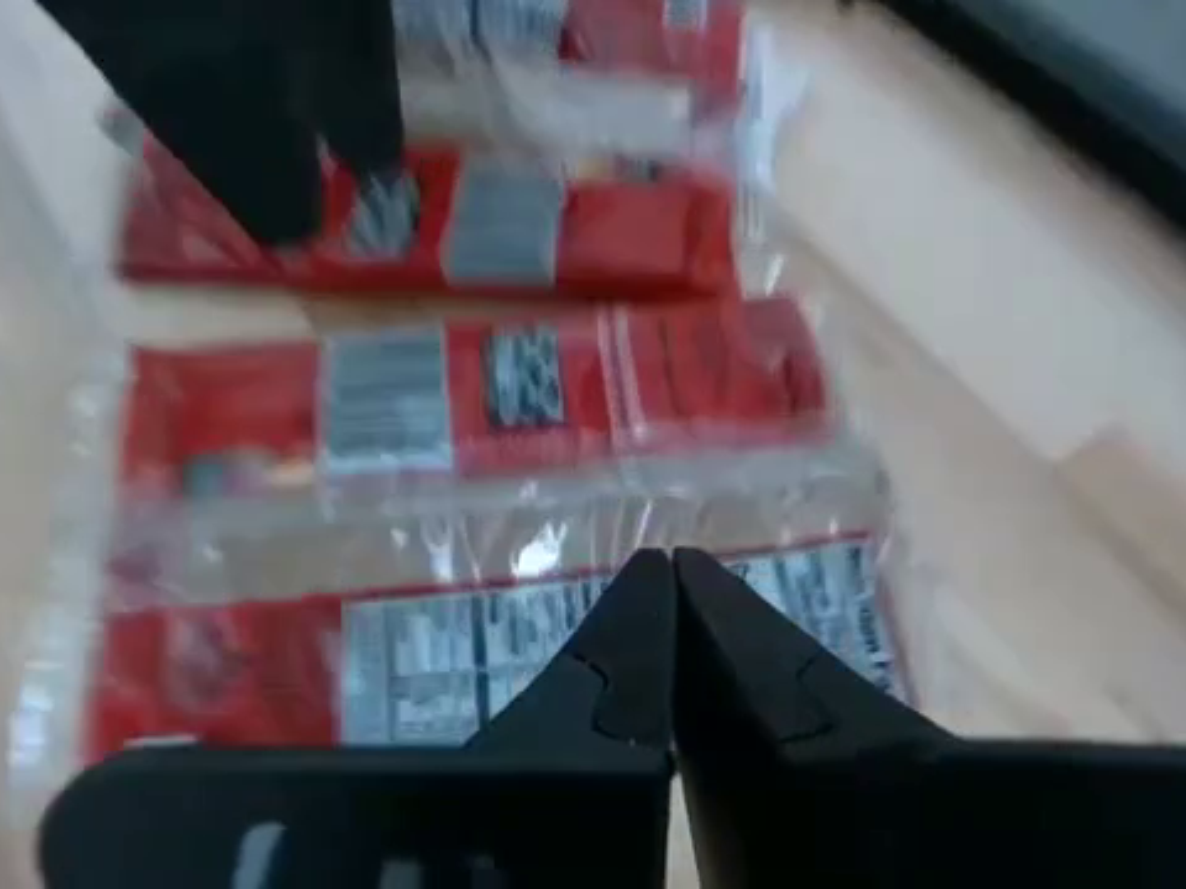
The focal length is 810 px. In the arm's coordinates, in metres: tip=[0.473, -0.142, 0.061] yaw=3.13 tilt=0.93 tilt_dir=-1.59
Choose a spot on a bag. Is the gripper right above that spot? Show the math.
Bag: pixel (507, 628)
Spot straight below the gripper: (633, 709)
Error right in the image ≈ -0.025 m
Error up in the image ≈ 0.012 m
Image right, in the arm's axes = (cos(yaw), sin(yaw)) = (cos(3.13), sin(3.13)) = (-1.000, 0.012)
Image up, in the arm's axes = (-sin(yaw), cos(yaw)) = (-0.012, -1.000)
Move = error right × image right + error up × image up = -0.025 × (-1.000, 0.012) + 0.012 × (-0.012, -1.000) = (0.025, -0.012) m
Target = tip + move = (0.473, -0.142) + (0.025, -0.012) = (0.498, -0.154) m
Distance to move = √(0.025² + (-0.012)²) = 0.028 m
Lined up (within 0.02 m)? 0.028 ≥ 0.02, so no
